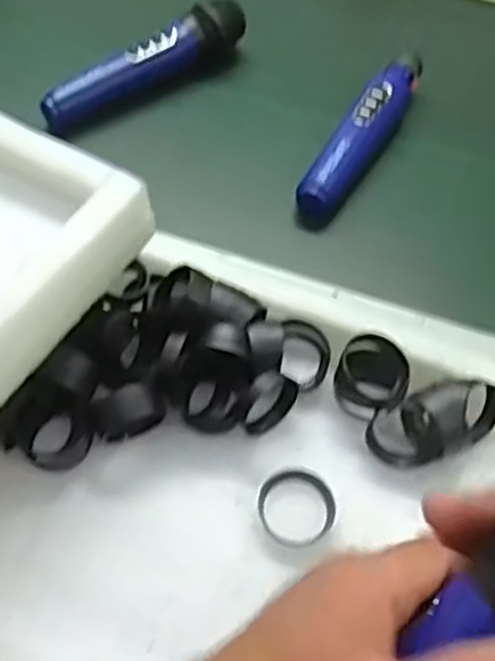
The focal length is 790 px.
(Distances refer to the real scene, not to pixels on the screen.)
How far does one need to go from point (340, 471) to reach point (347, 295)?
0.148 m

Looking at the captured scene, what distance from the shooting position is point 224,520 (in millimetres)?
456

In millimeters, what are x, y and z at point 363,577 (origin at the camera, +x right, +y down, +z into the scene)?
(39, 84, 272)

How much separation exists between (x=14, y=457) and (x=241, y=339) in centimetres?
15.3

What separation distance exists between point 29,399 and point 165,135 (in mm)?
293

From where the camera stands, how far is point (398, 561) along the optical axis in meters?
0.281

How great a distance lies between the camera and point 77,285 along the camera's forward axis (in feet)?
1.367

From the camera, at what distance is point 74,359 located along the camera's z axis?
46.3 centimetres

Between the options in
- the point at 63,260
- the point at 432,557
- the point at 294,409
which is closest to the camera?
the point at 432,557

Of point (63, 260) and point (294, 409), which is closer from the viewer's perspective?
point (63, 260)

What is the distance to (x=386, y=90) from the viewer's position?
646 millimetres

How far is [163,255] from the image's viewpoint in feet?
1.721

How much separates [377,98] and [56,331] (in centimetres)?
36.5

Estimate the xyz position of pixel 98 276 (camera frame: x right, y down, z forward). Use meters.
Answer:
(-0.082, -0.030, 0.430)

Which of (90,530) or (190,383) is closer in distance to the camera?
(90,530)

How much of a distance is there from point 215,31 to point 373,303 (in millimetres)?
281

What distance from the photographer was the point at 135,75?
653mm

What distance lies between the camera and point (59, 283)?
0.403 meters

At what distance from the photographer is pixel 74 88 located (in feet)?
2.071

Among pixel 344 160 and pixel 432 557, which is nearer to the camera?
pixel 432 557

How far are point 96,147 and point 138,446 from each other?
274 mm

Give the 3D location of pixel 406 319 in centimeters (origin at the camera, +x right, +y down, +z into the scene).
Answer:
(11.3, -0.8, 56.8)

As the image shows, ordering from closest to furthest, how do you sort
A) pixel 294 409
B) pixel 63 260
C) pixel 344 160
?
1. pixel 63 260
2. pixel 294 409
3. pixel 344 160
